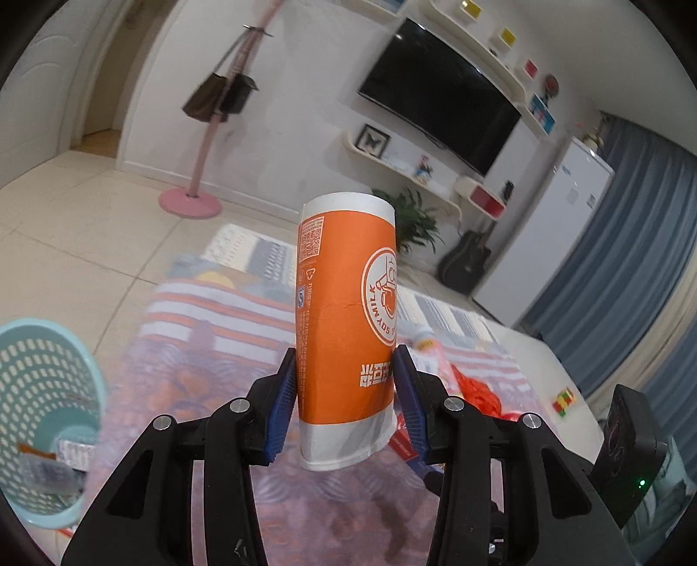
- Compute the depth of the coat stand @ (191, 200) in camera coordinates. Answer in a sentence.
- The estimated depth of the coat stand @ (191, 200) from the camera is 123.6 centimeters.
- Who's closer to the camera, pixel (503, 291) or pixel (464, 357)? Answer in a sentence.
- Looking at pixel (503, 291) and pixel (464, 357), what sits nearer the lens is pixel (464, 357).
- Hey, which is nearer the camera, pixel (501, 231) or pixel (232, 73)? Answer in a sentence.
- The nearer to the camera, of pixel (501, 231) and pixel (232, 73), is pixel (232, 73).
